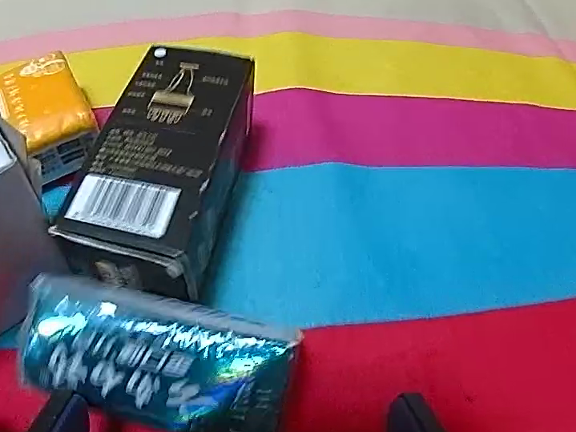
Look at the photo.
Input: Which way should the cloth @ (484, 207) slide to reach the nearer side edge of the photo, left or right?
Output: right
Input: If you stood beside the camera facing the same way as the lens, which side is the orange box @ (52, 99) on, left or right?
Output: left
